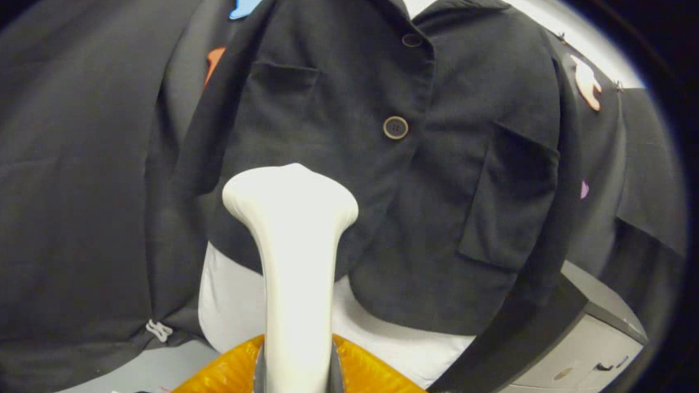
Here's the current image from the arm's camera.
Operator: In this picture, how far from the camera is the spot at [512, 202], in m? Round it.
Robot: 0.22 meters
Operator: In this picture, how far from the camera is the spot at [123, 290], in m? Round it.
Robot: 0.68 meters
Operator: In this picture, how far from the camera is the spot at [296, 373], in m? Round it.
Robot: 0.09 meters
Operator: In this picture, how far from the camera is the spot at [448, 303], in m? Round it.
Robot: 0.22 meters
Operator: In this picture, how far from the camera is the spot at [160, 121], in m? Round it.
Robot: 0.64 meters
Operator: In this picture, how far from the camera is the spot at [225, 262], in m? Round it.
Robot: 0.24 meters
